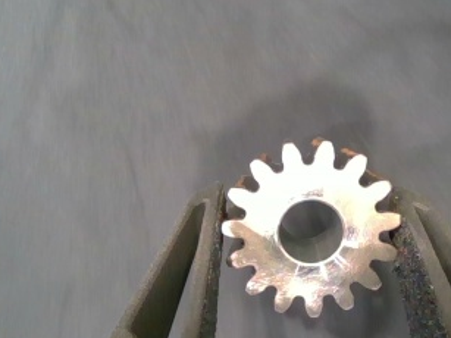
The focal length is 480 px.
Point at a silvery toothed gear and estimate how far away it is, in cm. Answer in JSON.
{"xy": [310, 266], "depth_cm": 11.5}
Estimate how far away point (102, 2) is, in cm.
16.0
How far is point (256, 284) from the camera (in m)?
0.118
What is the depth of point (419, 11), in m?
0.160
